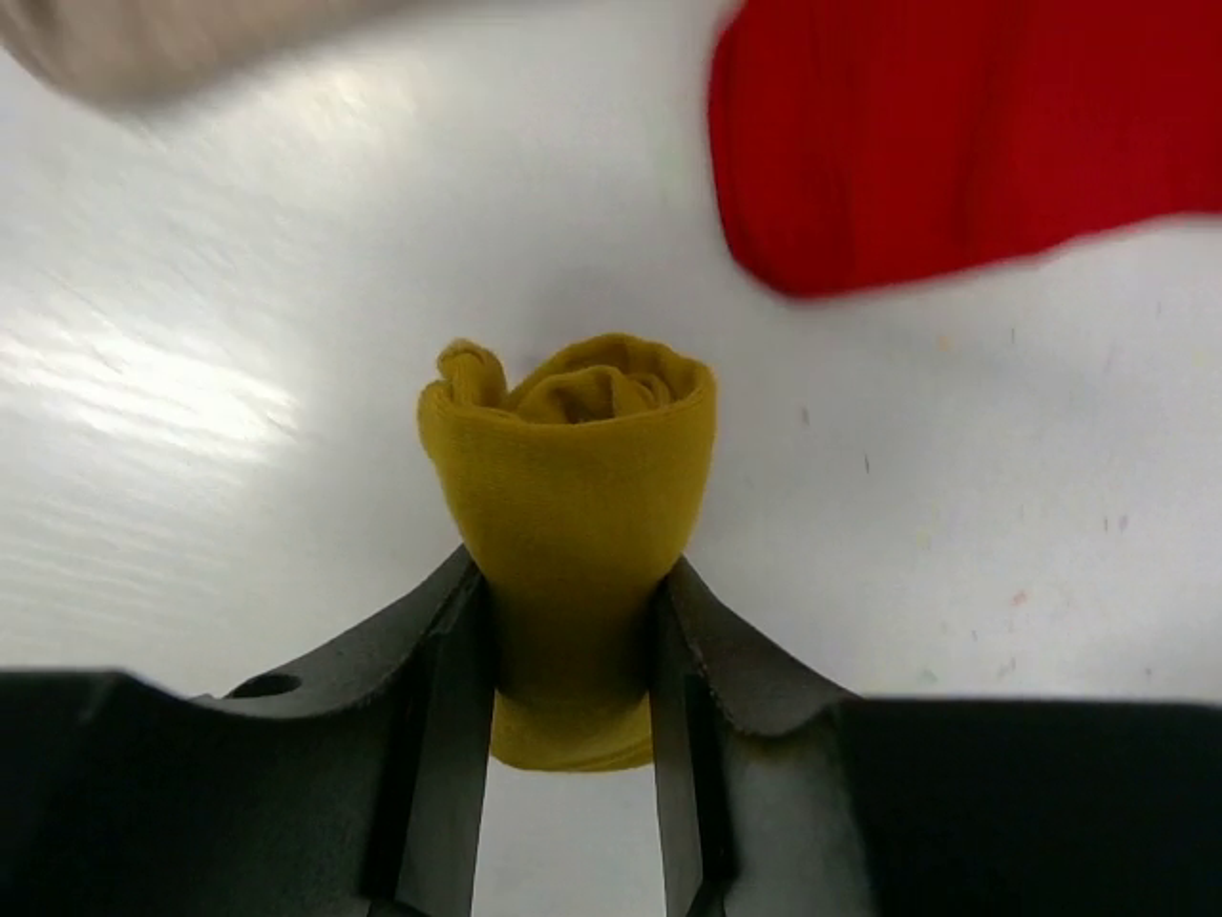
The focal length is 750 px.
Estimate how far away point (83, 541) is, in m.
0.170
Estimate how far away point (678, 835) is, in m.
0.091
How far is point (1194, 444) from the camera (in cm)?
23.5
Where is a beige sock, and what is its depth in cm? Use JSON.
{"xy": [100, 48], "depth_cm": 13.3}
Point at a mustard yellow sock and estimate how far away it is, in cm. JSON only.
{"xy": [569, 472], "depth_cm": 10.8}
